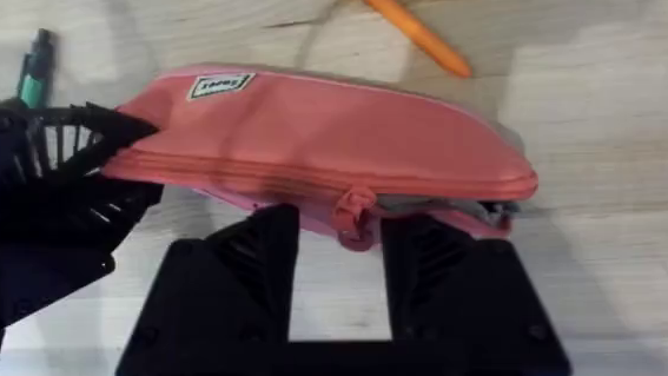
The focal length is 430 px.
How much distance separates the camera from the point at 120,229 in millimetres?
213

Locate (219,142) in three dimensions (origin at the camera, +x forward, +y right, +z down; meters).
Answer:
(0.216, -0.057, -0.023)

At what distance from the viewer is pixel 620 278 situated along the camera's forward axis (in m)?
0.276

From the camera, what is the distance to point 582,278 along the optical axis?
0.279m

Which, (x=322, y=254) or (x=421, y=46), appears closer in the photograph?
(x=421, y=46)

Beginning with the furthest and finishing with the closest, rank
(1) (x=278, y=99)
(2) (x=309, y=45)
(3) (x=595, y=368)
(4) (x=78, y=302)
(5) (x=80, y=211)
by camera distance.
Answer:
(4) (x=78, y=302)
(3) (x=595, y=368)
(2) (x=309, y=45)
(1) (x=278, y=99)
(5) (x=80, y=211)

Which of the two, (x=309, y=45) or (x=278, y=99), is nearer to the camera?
(x=278, y=99)

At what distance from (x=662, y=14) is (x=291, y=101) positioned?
0.677 feet

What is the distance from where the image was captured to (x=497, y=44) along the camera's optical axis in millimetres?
248

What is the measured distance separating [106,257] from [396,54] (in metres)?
0.191

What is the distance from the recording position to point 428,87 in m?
0.260

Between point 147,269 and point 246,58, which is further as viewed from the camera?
point 147,269

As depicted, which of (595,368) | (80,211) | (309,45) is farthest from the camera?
(595,368)

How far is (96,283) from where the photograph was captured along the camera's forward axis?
340 millimetres

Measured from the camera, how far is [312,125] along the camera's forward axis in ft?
0.723

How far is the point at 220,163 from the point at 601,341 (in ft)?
0.895

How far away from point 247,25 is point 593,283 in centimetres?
27.5

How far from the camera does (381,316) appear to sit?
310mm

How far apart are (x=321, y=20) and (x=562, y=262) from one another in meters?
0.216

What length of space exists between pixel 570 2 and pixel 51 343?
455 mm

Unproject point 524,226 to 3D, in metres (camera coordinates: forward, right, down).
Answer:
(0.275, 0.122, 0.025)

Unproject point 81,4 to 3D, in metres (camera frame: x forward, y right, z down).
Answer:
(0.279, -0.163, -0.119)

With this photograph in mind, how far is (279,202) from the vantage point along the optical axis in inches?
8.39
